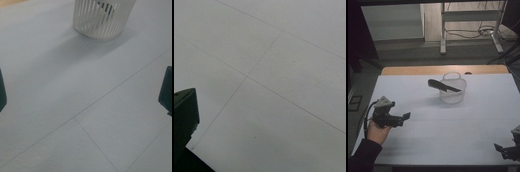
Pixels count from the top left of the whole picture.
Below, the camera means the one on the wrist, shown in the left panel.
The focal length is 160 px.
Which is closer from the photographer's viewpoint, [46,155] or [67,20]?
[46,155]

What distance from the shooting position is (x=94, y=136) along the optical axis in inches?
8.22

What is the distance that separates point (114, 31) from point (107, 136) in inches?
8.13

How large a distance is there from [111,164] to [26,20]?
0.312 metres

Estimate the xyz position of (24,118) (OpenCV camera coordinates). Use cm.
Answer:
(-8.3, 4.4, 20.2)

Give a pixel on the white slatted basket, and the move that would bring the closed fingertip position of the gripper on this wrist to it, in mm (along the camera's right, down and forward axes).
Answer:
[103, 17], offset (35, -117, 171)

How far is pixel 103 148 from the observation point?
202 millimetres

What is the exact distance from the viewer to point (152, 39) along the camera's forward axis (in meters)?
0.363

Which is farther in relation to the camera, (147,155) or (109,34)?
(109,34)

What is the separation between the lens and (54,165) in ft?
0.585

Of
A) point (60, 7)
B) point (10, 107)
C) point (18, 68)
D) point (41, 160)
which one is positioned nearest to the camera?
point (41, 160)

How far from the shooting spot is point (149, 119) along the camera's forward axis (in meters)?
0.241

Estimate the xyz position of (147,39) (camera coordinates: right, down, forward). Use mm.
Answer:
(138, -105, 362)

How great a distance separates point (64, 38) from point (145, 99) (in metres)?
0.190

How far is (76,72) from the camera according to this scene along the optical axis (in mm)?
266

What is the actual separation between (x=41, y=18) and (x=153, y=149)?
0.321 metres

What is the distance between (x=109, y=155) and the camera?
19.9 cm

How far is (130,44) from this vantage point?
338 mm
